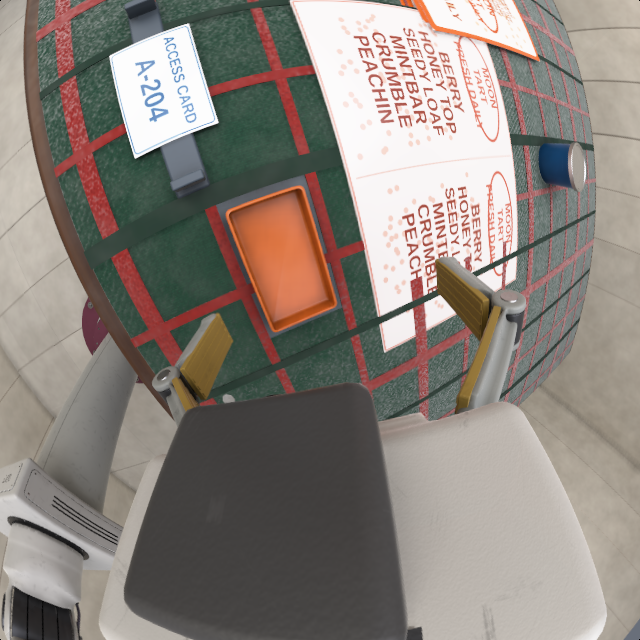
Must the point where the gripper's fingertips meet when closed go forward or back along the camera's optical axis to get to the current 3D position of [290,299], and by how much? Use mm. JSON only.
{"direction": "forward", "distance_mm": 135}

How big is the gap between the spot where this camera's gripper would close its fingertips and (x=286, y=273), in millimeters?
133

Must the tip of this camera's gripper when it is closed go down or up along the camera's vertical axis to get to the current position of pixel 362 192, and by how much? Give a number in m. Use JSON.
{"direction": "up", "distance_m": 0.134}

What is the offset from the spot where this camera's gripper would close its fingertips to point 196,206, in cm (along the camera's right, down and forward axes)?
(-12.8, -10.1, 6.4)

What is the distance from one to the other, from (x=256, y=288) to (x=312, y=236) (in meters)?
0.080

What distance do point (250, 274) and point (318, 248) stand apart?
2.95 inches

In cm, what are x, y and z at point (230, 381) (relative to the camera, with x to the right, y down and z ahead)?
(-11.6, 8.0, 33.4)

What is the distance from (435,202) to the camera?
0.322 meters

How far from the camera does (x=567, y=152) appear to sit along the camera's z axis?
0.290 metres

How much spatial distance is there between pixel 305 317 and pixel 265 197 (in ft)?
0.445

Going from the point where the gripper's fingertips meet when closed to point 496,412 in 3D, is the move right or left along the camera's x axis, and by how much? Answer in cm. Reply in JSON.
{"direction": "right", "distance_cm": 3.1}

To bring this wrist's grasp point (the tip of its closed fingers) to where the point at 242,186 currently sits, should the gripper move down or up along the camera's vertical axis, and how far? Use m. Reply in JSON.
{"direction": "up", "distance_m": 0.122}

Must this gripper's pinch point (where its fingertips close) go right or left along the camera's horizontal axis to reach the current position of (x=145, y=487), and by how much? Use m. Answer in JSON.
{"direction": "left", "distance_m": 0.048}

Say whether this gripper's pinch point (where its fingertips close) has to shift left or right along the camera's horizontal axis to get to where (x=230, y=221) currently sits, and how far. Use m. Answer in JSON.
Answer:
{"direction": "left", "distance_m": 0.088}

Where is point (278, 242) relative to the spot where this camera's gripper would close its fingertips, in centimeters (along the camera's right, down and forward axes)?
(-4.8, -7.0, 10.4)

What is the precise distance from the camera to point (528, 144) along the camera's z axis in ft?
1.094

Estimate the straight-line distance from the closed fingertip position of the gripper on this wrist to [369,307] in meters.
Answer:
0.196

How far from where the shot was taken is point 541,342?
63.5 centimetres

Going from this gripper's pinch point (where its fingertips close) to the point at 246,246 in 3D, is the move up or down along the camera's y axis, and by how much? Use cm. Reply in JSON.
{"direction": "up", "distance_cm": 6.4}

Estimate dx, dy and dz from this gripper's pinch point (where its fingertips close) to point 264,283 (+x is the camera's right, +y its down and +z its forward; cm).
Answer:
(-6.5, -2.8, 11.7)
